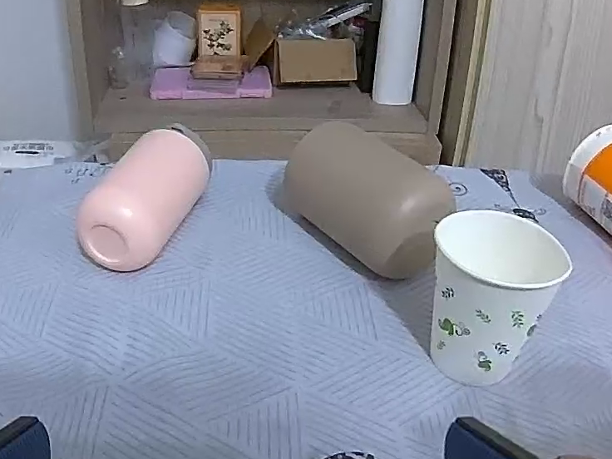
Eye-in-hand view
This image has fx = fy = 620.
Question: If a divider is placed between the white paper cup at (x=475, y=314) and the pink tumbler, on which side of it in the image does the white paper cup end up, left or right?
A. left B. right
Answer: B

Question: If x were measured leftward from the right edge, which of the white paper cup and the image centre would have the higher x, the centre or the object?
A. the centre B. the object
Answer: A

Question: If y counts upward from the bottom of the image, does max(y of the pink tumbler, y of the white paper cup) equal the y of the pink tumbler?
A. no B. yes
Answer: B

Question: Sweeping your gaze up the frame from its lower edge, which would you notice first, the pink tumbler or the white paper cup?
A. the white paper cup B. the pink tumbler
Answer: A

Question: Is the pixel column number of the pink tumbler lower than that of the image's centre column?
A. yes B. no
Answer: A

